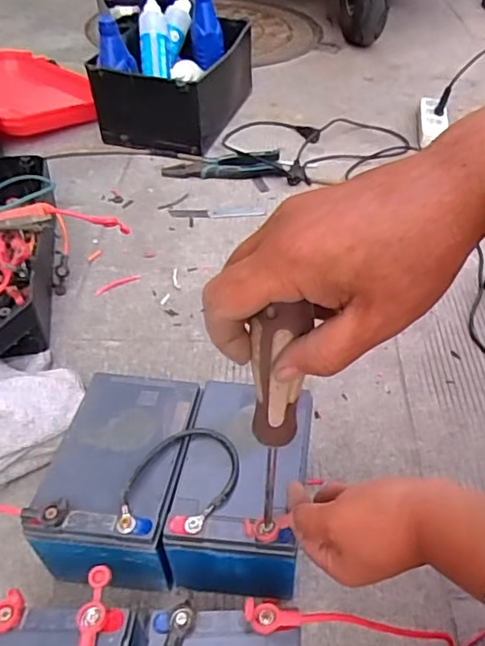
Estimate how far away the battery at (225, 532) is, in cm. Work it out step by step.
Edges: (246, 383), (222, 594)
True size parallel to the image plane ≈ 18.2 cm
Apparent size = √((246 − 222)² + (594 − 383)²) = 212 px
Focal length ≈ 560 px
Distance = focal length × true size / apparent size = 560 × 18.2 / 212 = 48.1 cm
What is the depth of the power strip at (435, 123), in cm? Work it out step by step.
Edges: (426, 96), (426, 147)
True size parallel to the image plane ≈ 9.9 cm
Apparent size = 147 − 96 = 51 px
Distance = focal length × true size / apparent size = 560 × 9.9 / 51 = 108.7 cm
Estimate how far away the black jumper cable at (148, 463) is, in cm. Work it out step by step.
Edges: (218, 431), (124, 534)
True size parallel to the image plane ≈ 11.0 cm
Apparent size = √((218 − 124)² + (534 − 431)²) = 139 px
Distance = focal length × true size / apparent size = 560 × 11.0 / 139 = 44.3 cm
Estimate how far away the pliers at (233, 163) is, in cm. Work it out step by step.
Edges: (162, 167), (290, 167)
True size parallel to the image plane ≈ 21.1 cm
Apparent size = 290 − 162 = 128 px
Distance = focal length × true size / apparent size = 560 × 21.1 / 128 = 92.3 cm
